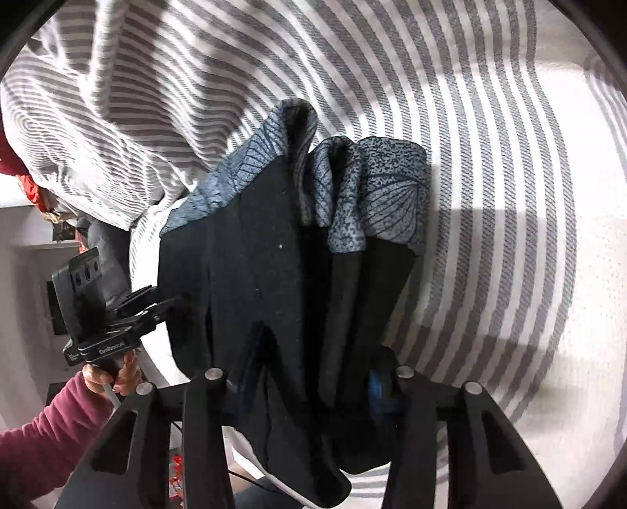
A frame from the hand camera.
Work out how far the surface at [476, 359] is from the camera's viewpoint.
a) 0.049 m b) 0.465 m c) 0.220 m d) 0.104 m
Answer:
d)
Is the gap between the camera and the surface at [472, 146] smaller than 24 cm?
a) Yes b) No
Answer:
a)
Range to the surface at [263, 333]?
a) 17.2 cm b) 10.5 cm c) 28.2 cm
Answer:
b)
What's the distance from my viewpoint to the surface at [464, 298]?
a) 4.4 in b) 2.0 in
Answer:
a)
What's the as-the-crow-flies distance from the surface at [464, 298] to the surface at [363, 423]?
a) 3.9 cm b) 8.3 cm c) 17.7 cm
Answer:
b)
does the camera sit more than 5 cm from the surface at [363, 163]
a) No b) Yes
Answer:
b)
